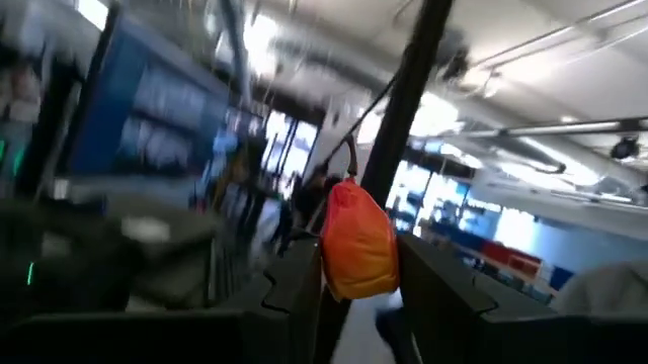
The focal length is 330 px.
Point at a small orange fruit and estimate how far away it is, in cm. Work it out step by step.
Location: (356, 243)
Edge pixels: (323, 222), (386, 213)
Size in the image = √((386 − 323)² + (222 − 213)²) = 64 px
Real size ≈ 2.1 cm
Depth = focal length × real size / size in the image = 330 × 2.1 / 64 = 10.8 cm
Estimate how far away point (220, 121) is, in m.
1.38
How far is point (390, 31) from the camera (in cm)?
336.8
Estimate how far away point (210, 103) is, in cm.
125.4
